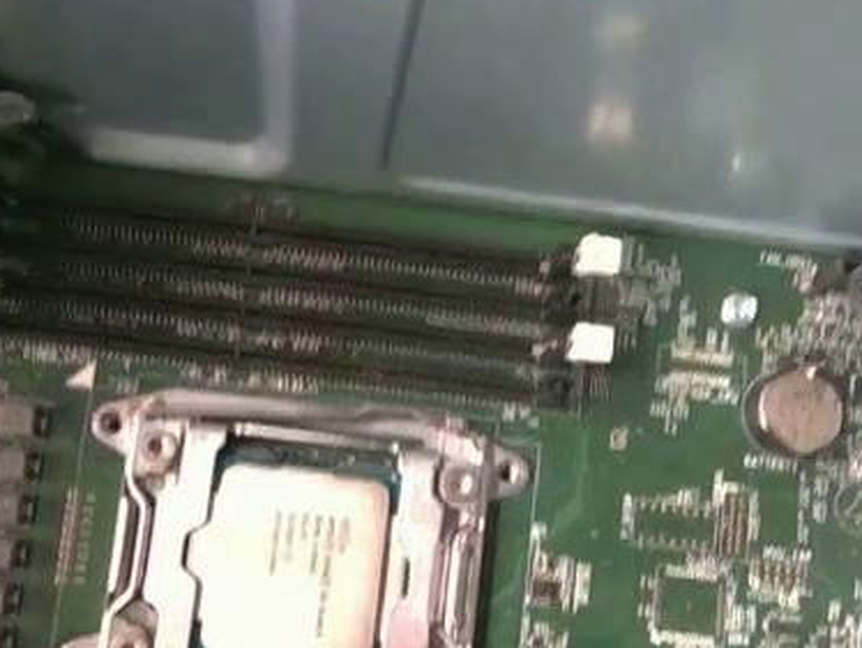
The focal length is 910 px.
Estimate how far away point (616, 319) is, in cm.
22.4
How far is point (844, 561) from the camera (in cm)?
21.7
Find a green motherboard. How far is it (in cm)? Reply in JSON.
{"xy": [687, 614], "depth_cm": 21.5}
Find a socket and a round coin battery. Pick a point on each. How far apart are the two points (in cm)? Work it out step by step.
Socket: at (300, 570), depth ~ 20.7 cm
Round coin battery: at (796, 407), depth ~ 21.5 cm
Difference in the image plane ~ 12.3 cm
Depth difference = 21.5 - 20.7 = 0.8 cm
Total distance = sqrt(difference in the image plane**2 + depth difference**2) = sqrt(12.3**2 + 0.8**2) = 12.3 cm
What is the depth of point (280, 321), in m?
0.22
